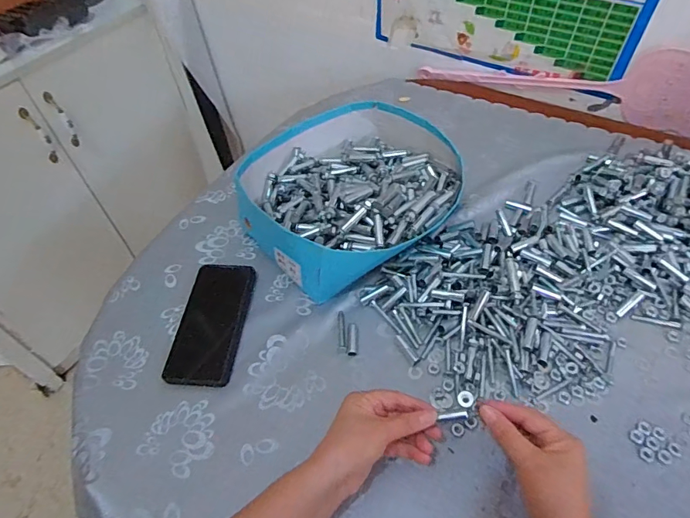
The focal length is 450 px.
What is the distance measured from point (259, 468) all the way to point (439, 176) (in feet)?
1.404

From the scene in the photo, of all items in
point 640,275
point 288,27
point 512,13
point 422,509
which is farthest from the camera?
point 288,27

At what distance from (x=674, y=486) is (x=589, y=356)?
0.139 m

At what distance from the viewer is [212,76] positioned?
4.146 ft

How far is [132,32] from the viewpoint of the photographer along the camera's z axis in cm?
111.9

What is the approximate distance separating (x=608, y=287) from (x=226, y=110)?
1.134 meters

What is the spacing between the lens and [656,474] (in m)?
0.434

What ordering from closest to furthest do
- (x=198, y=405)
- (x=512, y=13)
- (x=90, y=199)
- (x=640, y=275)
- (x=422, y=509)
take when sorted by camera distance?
(x=422, y=509) < (x=198, y=405) < (x=640, y=275) < (x=512, y=13) < (x=90, y=199)

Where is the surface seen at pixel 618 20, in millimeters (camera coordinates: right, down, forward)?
(427, -372, 702)

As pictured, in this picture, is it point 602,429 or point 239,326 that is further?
point 239,326

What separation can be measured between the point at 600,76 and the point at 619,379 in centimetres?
54.0

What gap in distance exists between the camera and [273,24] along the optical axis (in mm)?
1089

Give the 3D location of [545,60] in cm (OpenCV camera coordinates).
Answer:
(35.7, -35.2, 80.1)

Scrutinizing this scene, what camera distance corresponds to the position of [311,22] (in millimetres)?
1031

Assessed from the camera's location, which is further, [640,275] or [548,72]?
[548,72]

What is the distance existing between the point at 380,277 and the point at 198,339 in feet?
0.785

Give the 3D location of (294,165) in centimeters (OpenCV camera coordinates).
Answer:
(-7.5, -13.9, 68.1)

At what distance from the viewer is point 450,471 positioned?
44.8 cm

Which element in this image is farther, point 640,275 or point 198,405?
point 640,275

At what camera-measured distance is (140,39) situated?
1140 millimetres

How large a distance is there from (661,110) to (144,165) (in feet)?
3.940

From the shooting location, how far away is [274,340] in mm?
550

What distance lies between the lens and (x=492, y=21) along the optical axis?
799 millimetres
